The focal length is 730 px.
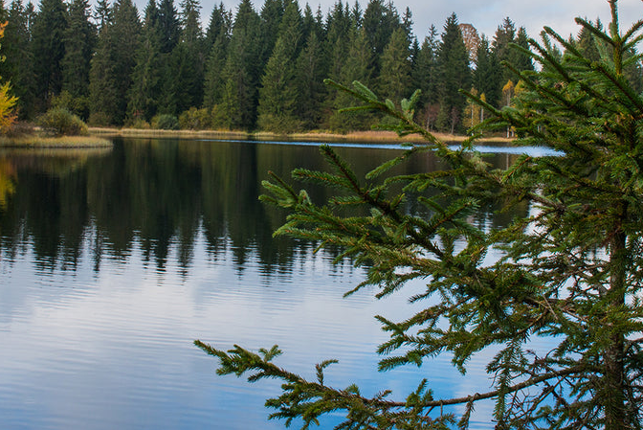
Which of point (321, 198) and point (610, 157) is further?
point (321, 198)

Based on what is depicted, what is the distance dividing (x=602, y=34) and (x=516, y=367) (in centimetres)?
139

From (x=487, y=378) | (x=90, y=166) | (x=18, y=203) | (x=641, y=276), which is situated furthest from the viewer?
(x=90, y=166)

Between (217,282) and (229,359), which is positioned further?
(217,282)

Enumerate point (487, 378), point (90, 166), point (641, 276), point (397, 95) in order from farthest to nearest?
1. point (397, 95)
2. point (90, 166)
3. point (487, 378)
4. point (641, 276)

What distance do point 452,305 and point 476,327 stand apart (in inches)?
5.6

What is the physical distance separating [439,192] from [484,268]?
0.35m

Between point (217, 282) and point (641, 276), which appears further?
point (217, 282)

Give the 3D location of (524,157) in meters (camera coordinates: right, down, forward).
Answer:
(0.69, -0.21, 2.57)

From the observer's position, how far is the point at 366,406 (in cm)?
324

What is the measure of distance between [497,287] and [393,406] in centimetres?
85

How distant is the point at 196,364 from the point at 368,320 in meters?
3.77

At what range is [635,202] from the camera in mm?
2739

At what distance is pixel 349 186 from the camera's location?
107 inches

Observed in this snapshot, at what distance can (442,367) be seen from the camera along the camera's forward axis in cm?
1099

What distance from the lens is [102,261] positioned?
16.4 meters

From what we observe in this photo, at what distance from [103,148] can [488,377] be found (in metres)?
45.4

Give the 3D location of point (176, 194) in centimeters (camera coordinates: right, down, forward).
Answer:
(-566, -82, 2815)

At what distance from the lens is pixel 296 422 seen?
371 inches

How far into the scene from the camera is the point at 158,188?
29854mm

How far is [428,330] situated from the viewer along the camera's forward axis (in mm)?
3001

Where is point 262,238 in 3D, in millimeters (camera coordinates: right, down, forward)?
(-1661, 609, 20373)

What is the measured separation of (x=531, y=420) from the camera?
3.31 meters
